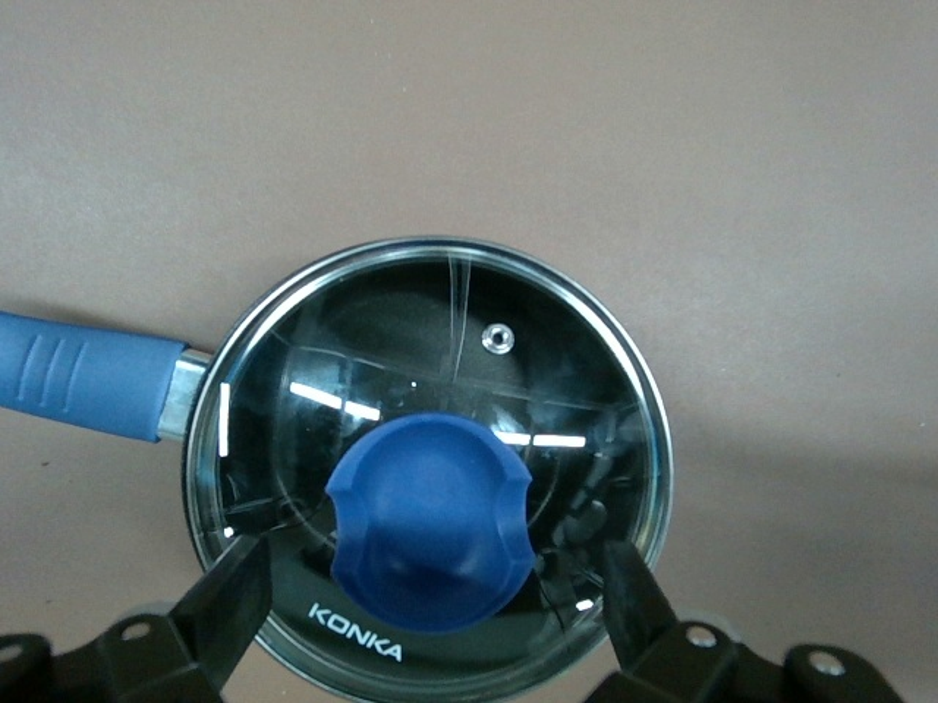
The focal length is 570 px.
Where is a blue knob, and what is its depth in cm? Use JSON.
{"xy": [434, 555], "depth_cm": 16.4}
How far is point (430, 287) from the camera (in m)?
0.200
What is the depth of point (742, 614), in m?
0.310
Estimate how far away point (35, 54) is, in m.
0.260
